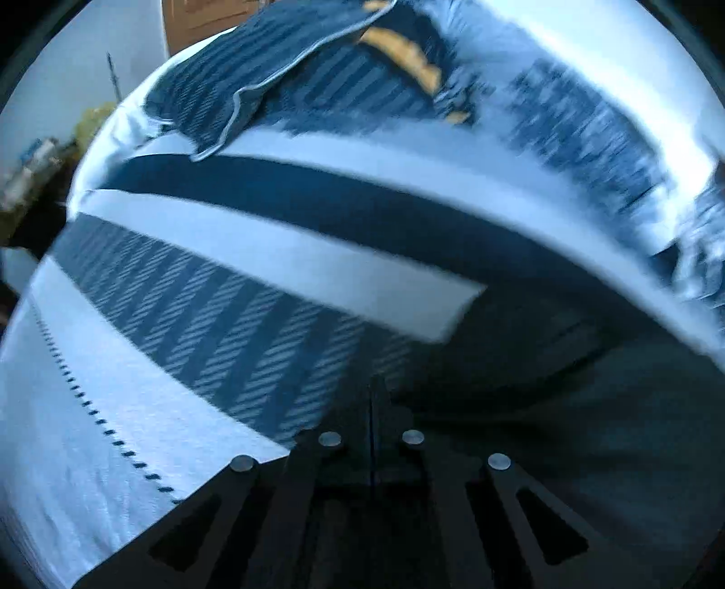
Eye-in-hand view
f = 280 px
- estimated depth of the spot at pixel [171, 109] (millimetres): 298
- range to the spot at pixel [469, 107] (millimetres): 380
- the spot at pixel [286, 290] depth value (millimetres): 207
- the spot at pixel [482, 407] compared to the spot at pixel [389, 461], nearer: spot at pixel [389, 461]
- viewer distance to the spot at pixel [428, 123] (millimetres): 394
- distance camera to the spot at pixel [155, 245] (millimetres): 226
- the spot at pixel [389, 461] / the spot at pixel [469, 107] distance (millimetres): 553
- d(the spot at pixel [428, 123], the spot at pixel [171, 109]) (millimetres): 462
